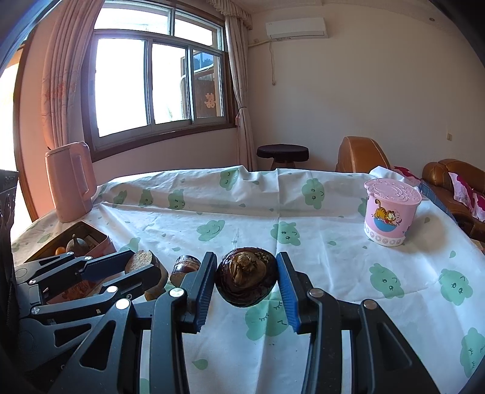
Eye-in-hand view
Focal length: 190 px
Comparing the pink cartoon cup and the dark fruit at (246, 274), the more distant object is the pink cartoon cup.
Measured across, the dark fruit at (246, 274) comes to 1.4 in.
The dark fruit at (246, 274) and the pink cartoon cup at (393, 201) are 9.1 in apart.
